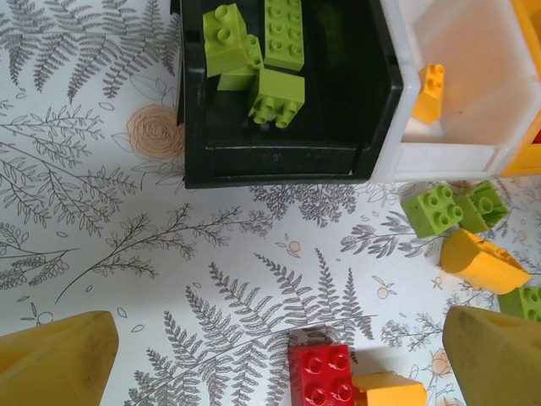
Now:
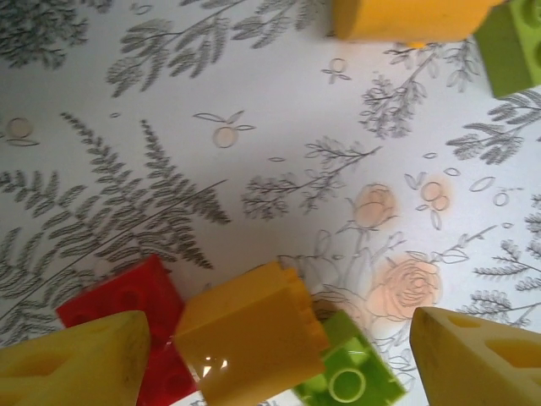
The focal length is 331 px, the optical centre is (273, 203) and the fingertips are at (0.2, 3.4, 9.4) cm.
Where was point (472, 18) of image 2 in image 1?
[507, 289]
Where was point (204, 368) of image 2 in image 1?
out of view
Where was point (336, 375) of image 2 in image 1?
out of view
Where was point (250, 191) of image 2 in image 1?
[386, 327]
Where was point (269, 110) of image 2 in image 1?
[405, 288]
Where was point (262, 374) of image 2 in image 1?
out of view
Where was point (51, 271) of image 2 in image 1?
[276, 328]
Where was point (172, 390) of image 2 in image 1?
out of view
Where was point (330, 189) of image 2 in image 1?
[423, 342]
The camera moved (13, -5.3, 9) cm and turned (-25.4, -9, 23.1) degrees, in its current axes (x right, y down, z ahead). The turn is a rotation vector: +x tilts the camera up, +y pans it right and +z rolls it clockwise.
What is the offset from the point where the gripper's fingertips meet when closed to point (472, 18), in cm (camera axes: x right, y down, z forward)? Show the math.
Match in image 1: (507, 289)
Lens distortion: small
Without the rotation = (507, 289) rotated by (25.4, 9, -23.1) degrees = (597, 13)
Shift in x = 597 - 472 = 125 px
Pixels from centre = 597 - 273 = 324 px
Depth = (focal length * move right - pixels from centre * move ahead) / shift = (331 * 13 - 324 * 9) / 125 = (4303 - 2916) / 125 = 1387 / 125 = 11.1 cm
Right of the camera: about 6.8 cm
Down from the camera: about -6.4 cm
From the fingertips = (right, down, depth) - fingertips = (6.8, -6.4, 11.1) - (0.2, 3.4, 9.4) = (6.6, -9.8, 1.7) cm
Between the fingers? no
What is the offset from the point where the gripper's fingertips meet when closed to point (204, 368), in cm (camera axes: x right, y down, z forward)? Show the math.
Match in image 1: out of view, so can't triangulate
Depth: about 9.9 cm
Right of the camera = (x - centre x) * depth / focal length = (204 - 273) * 9.9 / 331 = -2.1 cm
Down from the camera = (y - centre y) * depth / focal length = (368 - 203) * 9.9 / 331 = 4.9 cm
From the fingertips = (right, down, depth) - fingertips = (-2.1, 4.9, 9.9) - (0.2, 3.4, 9.4) = (-2.3, 1.5, 0.5) cm
Between the fingers? maybe
